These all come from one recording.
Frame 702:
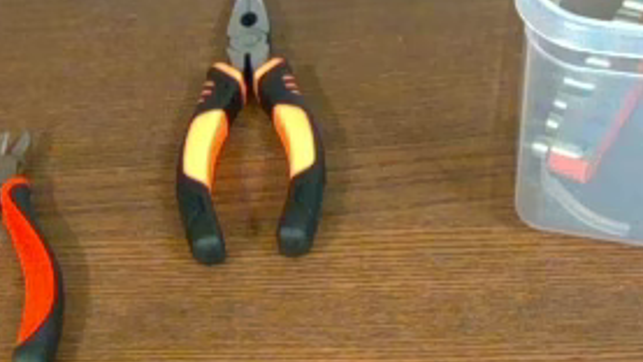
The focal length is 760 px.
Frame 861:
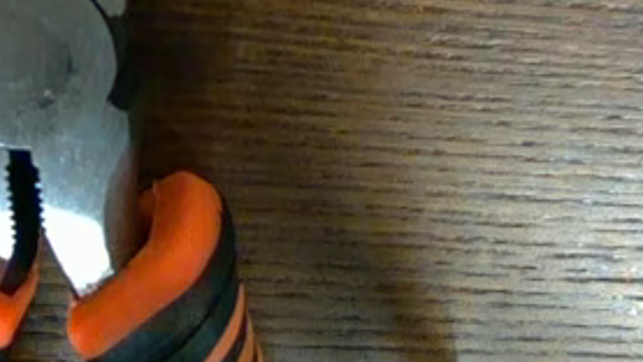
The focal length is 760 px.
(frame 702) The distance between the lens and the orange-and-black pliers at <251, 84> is 314 mm.
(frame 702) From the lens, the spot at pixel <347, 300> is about 251 mm away.
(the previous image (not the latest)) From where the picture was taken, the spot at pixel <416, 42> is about 330 mm away.
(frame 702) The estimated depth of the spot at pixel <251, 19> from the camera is 334 mm.
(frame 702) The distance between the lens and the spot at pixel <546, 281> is 251 mm.
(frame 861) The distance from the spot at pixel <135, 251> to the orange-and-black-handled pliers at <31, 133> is 15 mm.
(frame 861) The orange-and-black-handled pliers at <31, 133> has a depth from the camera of 62 mm.
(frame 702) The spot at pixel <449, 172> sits 283 mm from the camera.
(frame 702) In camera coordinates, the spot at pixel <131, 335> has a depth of 248 mm.
